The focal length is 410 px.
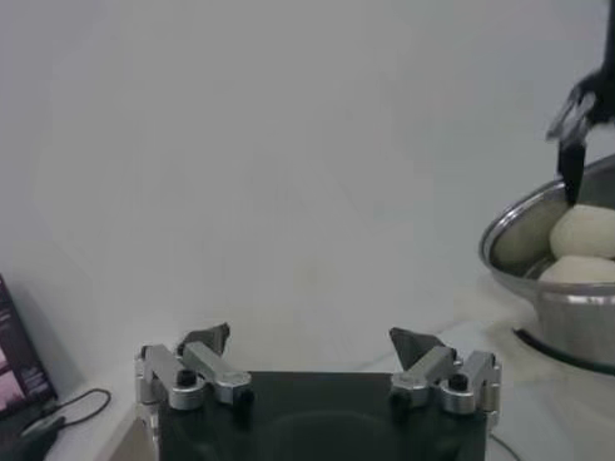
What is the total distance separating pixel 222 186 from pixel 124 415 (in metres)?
0.372

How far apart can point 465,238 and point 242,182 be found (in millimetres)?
386

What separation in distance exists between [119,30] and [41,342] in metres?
0.583

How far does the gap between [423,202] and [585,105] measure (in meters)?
0.369

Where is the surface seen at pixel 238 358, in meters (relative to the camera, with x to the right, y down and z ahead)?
(-0.127, 0.234, 0.749)

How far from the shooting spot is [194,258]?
722 mm

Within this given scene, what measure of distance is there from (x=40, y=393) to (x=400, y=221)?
28.13 inches

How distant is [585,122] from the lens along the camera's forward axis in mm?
327

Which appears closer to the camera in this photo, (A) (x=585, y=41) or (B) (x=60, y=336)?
(A) (x=585, y=41)

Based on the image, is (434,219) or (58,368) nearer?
(434,219)

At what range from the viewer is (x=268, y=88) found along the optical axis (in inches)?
26.23

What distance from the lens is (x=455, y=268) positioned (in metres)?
0.705

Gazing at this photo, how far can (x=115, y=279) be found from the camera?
28.97 inches

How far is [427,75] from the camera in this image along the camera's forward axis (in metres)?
0.649

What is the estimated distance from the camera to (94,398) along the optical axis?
0.638 m

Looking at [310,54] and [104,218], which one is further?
[104,218]

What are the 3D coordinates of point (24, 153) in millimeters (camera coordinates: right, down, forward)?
(-499, -136, 705)

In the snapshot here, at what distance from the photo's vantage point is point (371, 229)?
700 mm

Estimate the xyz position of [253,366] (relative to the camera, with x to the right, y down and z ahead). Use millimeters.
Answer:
(-99, 249, 751)

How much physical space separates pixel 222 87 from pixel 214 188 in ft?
0.546

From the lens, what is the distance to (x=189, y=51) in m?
0.664
